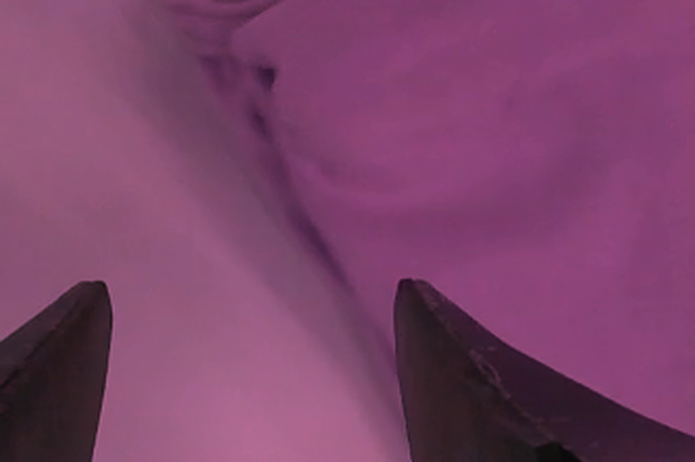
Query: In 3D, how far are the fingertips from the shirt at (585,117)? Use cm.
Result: ~12.5 centimeters.
